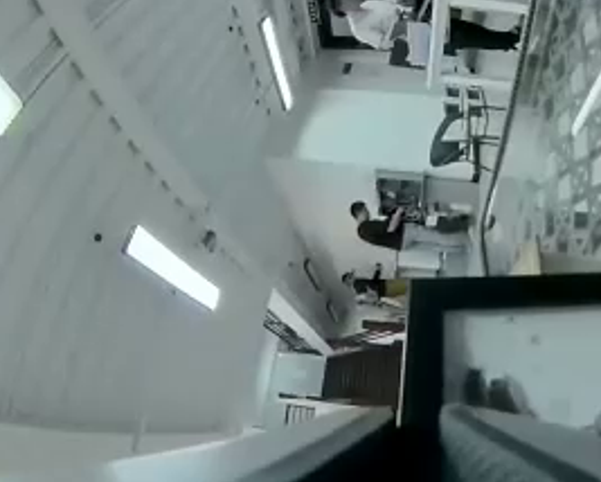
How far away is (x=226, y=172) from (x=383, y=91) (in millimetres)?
2463

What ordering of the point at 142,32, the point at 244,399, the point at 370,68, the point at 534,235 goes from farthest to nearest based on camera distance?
the point at 370,68
the point at 244,399
the point at 142,32
the point at 534,235

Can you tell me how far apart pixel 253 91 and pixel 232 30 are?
805 mm

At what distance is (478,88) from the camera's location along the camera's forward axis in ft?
12.120

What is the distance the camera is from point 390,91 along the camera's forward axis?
445.2 centimetres

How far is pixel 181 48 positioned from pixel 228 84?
0.838 m

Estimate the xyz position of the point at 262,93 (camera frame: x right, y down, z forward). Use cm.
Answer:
(-56.1, -188.8, 434.0)

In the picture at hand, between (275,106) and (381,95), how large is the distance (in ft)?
4.814

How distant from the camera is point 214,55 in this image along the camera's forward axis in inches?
130.59

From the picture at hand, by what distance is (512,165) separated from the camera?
353mm

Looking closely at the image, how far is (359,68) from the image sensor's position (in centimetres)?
486.6

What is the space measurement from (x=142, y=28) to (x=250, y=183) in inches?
87.99

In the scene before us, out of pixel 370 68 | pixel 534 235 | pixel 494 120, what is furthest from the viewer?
pixel 370 68

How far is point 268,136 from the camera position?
4568 millimetres

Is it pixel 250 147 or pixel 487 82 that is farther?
pixel 250 147

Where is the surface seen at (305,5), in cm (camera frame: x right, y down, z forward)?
(-12.9, -333.4, 438.5)

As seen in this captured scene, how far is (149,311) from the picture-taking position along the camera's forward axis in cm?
289.3

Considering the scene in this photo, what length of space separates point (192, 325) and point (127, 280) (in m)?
0.986

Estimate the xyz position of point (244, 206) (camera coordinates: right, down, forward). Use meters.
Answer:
(-0.687, -0.418, 4.256)

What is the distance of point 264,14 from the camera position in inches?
149.31

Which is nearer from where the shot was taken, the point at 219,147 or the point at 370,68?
the point at 219,147

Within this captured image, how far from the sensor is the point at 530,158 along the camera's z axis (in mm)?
295

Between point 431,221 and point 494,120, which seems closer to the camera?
point 494,120
